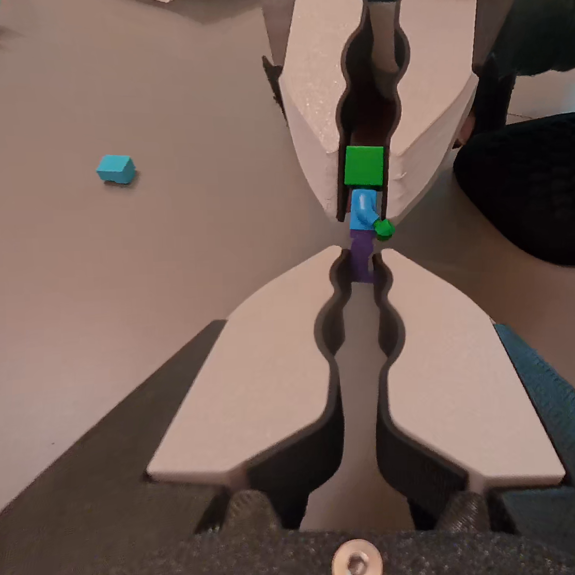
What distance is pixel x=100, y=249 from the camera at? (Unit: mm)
236 millimetres
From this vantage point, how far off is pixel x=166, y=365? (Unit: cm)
8.8 centimetres
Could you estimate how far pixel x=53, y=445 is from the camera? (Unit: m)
0.179 metres
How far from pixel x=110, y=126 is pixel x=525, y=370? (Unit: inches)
11.7 inches
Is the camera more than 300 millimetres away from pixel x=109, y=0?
yep
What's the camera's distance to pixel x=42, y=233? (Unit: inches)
9.5 inches
